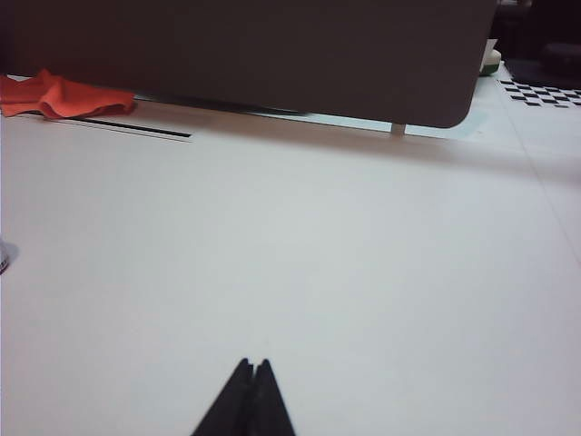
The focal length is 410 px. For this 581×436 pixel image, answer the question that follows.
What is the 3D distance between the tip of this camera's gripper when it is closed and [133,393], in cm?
22.3

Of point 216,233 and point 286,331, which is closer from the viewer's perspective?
point 286,331

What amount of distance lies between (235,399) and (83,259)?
0.366m

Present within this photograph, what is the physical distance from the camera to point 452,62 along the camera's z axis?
23.86 inches

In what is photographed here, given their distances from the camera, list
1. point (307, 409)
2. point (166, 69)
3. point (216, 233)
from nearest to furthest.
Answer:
point (307, 409)
point (216, 233)
point (166, 69)

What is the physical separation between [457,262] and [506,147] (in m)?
0.352

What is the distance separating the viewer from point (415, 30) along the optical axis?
0.596 metres

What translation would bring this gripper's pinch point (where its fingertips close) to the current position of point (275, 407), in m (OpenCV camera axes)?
(0.005, 0.001, -0.014)

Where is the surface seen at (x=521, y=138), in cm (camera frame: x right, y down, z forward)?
(38.3, -13.3, 70.4)

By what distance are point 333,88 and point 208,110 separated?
0.802 ft

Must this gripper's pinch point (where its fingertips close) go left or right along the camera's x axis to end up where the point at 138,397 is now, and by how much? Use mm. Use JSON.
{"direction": "left", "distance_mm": 96}

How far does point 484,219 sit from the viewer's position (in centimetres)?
48.3

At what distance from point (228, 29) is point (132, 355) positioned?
54.4cm

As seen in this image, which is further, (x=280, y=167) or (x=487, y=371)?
(x=280, y=167)

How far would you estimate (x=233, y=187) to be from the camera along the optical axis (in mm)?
525

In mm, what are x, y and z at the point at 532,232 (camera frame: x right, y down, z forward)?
(263, 18, 462)

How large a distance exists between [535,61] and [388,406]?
4.044 feet

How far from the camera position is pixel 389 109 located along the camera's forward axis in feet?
2.196

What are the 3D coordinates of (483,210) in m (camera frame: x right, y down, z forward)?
(0.227, -0.008, 0.501)

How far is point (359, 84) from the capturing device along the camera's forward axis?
660 millimetres

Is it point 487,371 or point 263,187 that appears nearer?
point 487,371

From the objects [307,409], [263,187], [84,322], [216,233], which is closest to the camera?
[307,409]

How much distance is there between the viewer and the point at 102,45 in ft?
2.462

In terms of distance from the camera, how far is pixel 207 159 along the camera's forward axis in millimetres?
593

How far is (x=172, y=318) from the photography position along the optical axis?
0.336 meters

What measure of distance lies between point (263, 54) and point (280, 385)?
0.546 metres

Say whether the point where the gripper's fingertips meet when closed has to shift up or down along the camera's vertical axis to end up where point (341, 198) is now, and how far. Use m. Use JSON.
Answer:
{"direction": "up", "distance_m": 0.060}
